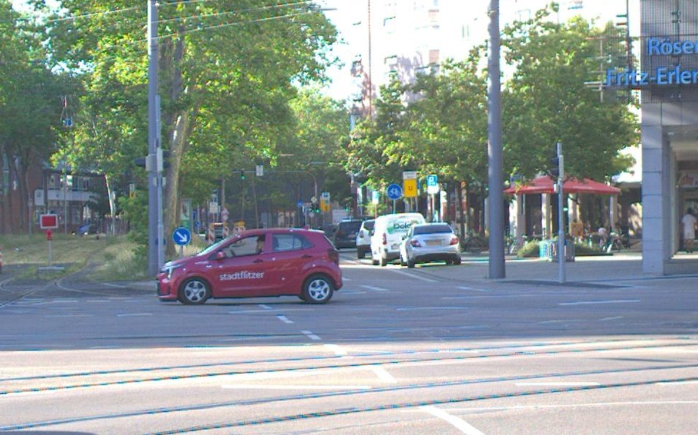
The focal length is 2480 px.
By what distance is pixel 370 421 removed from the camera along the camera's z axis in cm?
1927

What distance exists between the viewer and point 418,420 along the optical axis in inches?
751

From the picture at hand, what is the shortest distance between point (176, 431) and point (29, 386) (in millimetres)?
5498

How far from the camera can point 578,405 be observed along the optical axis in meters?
20.5

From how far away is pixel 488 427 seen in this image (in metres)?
18.3

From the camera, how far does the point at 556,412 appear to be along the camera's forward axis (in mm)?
19633

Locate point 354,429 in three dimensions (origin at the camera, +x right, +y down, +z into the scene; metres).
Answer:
(0.04, 1.58, 18.48)

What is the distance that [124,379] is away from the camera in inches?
986

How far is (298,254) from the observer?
1886 inches

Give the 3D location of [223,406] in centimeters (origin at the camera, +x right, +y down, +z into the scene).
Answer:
(-107, 160, 2112)

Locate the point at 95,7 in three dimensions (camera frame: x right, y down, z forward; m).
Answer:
(-8.03, -6.61, 78.54)

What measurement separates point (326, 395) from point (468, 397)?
1.33m

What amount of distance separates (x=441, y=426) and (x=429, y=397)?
3.15 metres

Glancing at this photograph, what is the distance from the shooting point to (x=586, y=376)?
24532 millimetres

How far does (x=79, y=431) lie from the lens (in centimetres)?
1877
